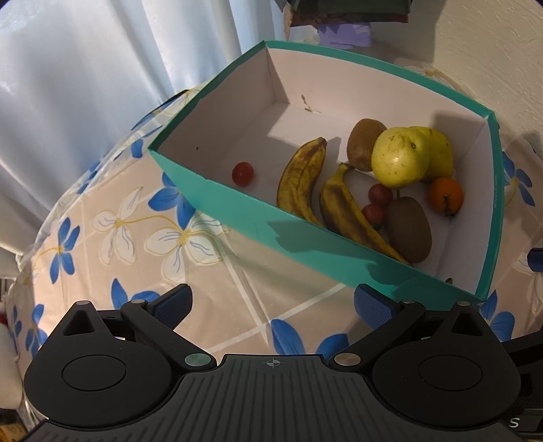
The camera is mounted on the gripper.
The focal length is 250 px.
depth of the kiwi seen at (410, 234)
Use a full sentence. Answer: In camera coordinates, the kiwi seen at (410, 234) has a depth of 21 centimetres.
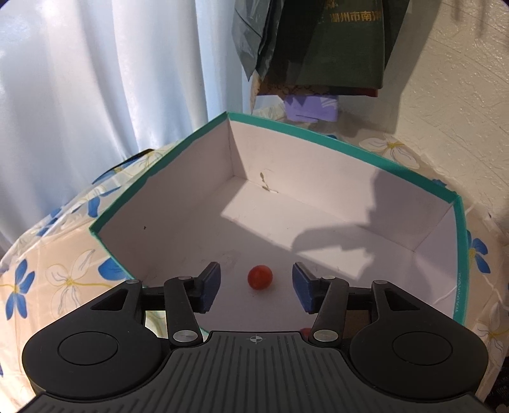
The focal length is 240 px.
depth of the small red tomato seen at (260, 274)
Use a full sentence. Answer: In camera coordinates, the small red tomato seen at (260, 274) has a depth of 23 centimetres.
